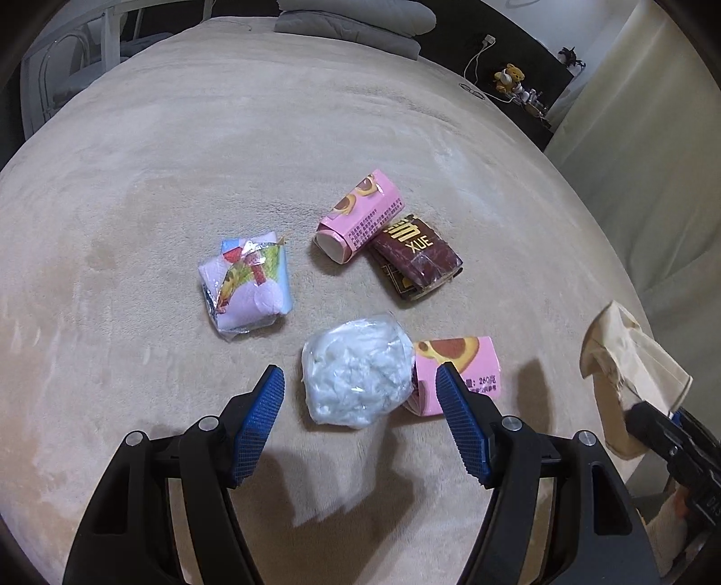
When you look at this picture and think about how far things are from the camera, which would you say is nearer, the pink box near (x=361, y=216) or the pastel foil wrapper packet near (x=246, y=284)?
pastel foil wrapper packet
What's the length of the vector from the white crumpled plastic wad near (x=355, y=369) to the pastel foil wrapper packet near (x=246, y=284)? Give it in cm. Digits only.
6.8
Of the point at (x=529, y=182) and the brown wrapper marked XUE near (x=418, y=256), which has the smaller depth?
brown wrapper marked XUE near (x=418, y=256)
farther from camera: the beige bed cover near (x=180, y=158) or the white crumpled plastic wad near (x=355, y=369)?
beige bed cover
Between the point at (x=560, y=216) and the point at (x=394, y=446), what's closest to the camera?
point at (x=394, y=446)
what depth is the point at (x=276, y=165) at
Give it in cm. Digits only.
20.2
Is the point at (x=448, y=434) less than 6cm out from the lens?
no
